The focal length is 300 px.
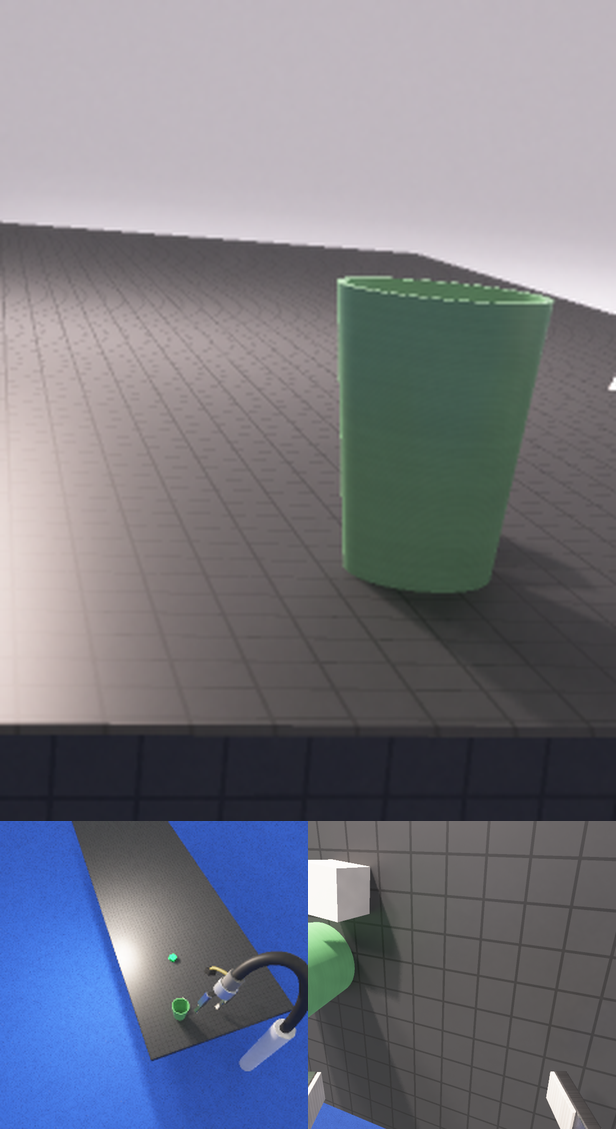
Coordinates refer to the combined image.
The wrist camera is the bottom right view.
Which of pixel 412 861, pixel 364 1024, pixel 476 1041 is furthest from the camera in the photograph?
pixel 364 1024

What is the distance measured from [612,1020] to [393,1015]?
13.0 centimetres

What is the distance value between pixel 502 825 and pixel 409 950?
8.4cm

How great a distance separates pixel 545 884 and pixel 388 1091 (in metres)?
0.19

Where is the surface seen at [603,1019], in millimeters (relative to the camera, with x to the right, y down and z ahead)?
(70, 22, 153)

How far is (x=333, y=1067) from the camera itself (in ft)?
0.81

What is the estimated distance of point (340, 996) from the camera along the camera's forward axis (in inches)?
8.49

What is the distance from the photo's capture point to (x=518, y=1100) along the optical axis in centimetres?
18.9

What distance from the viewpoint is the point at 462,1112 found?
0.691 ft

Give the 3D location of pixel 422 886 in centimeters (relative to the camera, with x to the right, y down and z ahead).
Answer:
(-2.2, -4.8, 16.4)

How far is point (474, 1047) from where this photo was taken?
0.19 metres

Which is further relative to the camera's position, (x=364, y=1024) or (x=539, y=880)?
(x=364, y=1024)

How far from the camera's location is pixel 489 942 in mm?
161

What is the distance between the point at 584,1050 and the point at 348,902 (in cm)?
14.9

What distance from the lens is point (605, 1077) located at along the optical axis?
16.3 centimetres

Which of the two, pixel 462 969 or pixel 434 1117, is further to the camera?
pixel 434 1117

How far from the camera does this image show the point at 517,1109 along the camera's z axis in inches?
7.56
